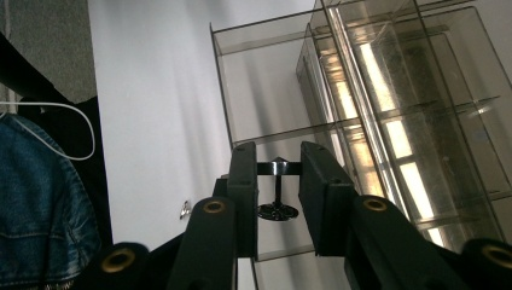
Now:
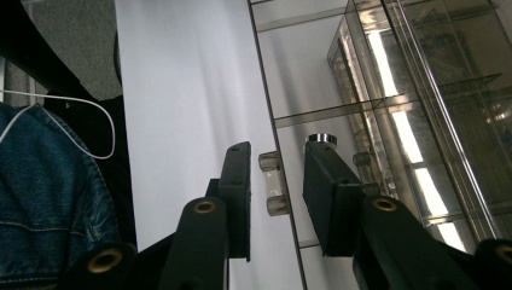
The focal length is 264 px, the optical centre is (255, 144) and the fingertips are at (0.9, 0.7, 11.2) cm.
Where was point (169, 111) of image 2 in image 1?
[144, 123]
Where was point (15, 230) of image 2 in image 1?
out of view
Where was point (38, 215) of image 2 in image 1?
[15, 222]
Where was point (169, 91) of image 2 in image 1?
[143, 104]
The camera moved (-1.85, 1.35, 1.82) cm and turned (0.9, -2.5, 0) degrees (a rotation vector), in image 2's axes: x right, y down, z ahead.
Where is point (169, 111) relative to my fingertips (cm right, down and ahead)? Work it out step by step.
In image 1: (144, 123)
Lens distortion: small
Without the rotation = (144, 123) rotated by (-0.9, 2.5, 0) degrees = (157, 127)
Disparity in y = 127 - 111 = 16 px
Pixels from centre = 127 - 144 = -17 px
Depth = (focal length * move down - pixels from centre * move ahead) / disparity = (264 * 1.35 - (-17) * 1.82) / 16 = (356.4 - (-30.94)) / 16 = 387.34 / 16 = 24.2 cm
Right of the camera = (x - centre x) * depth / focal length = (169 - 255) * 24.2 / 264 = -7.9 cm
Down from the camera = (y - centre y) * depth / focal length = (111 - 144) * 24.2 / 264 = -3.0 cm
Offset = (right, down, depth) - fingertips = (-7.9, -3.0, 24.2) - (0.9, 0.7, 11.2) = (-8.8, -3.7, 13.0) cm
Would the fingertips close on that exact spot? no
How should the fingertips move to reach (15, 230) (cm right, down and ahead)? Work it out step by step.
In image 1: out of view, so can't triangulate
Estimated depth ~ 21.9 cm
Right of the camera ~ -20.2 cm
Down from the camera ~ 7.2 cm
Offset = (right, down, depth) - fingertips = (-20.2, 7.2, 21.9) - (0.9, 0.7, 11.2) = (-21.1, 6.5, 10.7) cm
Would the fingertips close on that exact spot? no
